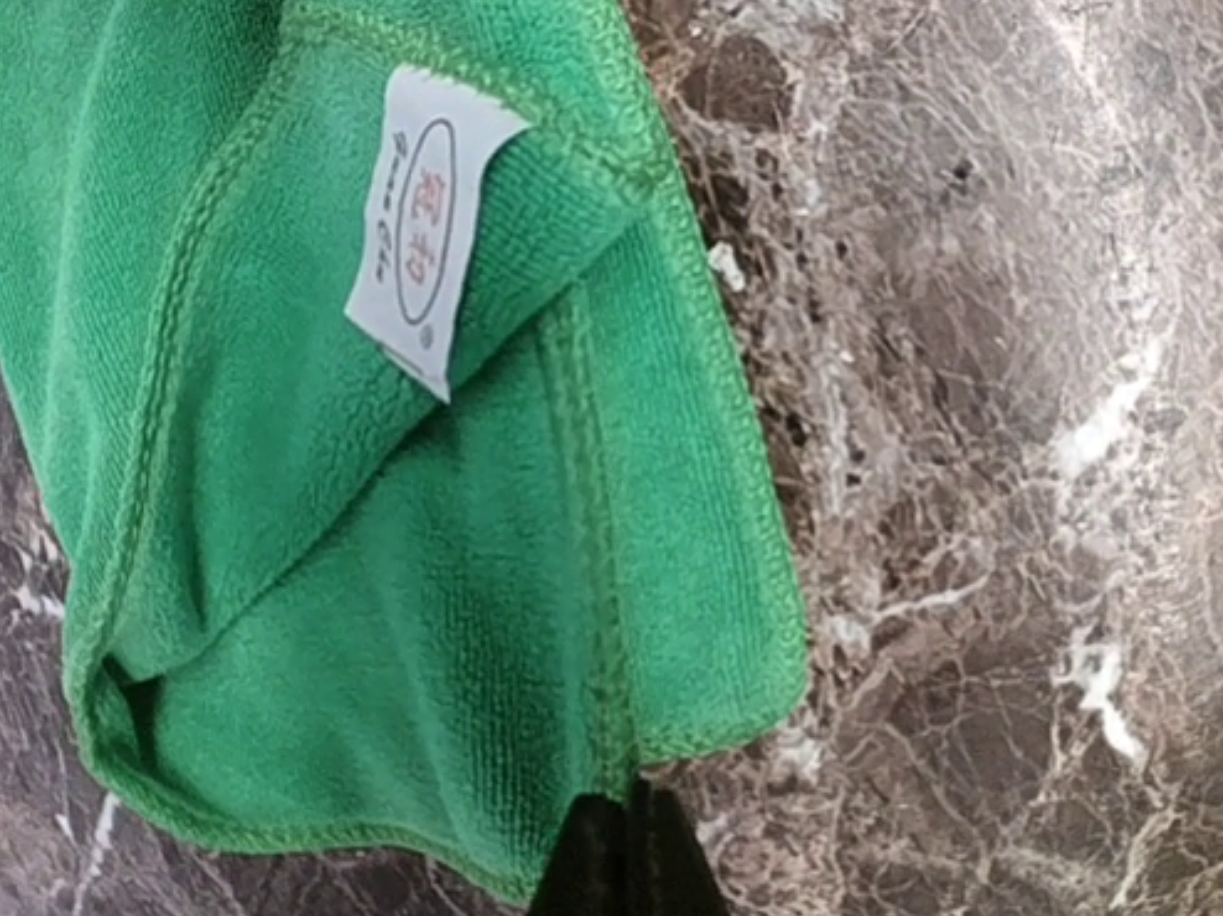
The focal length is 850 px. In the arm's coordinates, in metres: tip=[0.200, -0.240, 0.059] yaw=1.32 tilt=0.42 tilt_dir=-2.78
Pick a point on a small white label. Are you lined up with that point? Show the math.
Small white label: pixel (444, 129)
Spot straight below the gripper: (686, 689)
Offset right in the picture ≈ -0.032 m
Offset up in the picture ≈ 0.087 m
Picture right, in the arm's axes = (cos(yaw), sin(yaw)) = (cos(1.32), sin(1.32)) = (0.248, 0.969)
Picture up, in the arm's axes = (-sin(yaw), cos(yaw)) = (-0.969, 0.248)
Move = offset right * picture right + offset up * picture up = -0.032 * (0.248, 0.969) + 0.087 * (-0.969, 0.248) = (-0.092, -0.009) m
Target = tip + move = (0.200, -0.240) + (-0.092, -0.009) = (0.108, -0.249) m
Distance to move = sqrt((-0.092)^2 + (-0.009)^2) = 0.092 m
Lined up (within 0.02 m)? 0.092 >= 0.02, so no
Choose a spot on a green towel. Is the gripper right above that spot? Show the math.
Green towel: pixel (377, 617)
Spot straight below the gripper: (686, 689)
Offset right in the picture ≈ -0.051 m
Offset up in the picture ≈ 0.011 m
Picture right, in the arm's axes = (cos(yaw), sin(yaw)) = (cos(1.32), sin(1.32)) = (0.248, 0.969)
Picture up, in the arm's axes = (-sin(yaw), cos(yaw)) = (-0.969, 0.248)
Move = offset right * picture right + offset up * picture up = -0.051 * (0.248, 0.969) + 0.011 * (-0.969, 0.248) = (-0.023, -0.047) m
Target = tip + move = (0.200, -0.240) + (-0.023, -0.047) = (0.177, -0.287) m
Distance to move = sqrt((-0.023)^2 + (-0.047)^2) = 0.052 m
Lined up (within 0.02 m)? 0.052 >= 0.02, so no
